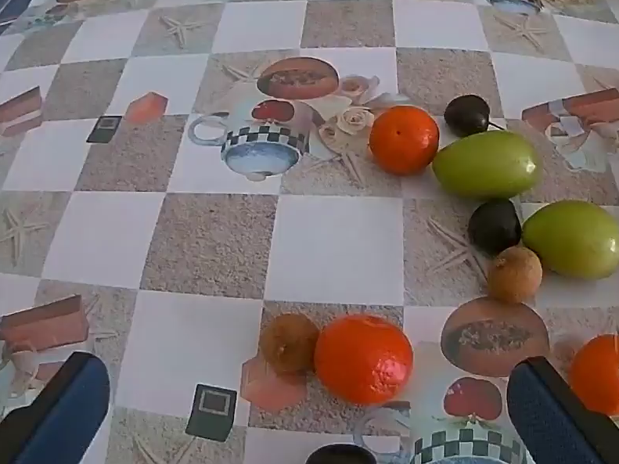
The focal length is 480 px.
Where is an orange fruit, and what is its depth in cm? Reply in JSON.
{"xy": [363, 357], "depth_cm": 17.5}
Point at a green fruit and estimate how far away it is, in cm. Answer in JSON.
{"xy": [576, 238], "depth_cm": 19.6}
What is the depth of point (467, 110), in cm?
25.9
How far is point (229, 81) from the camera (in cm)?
31.5
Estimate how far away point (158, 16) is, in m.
0.364
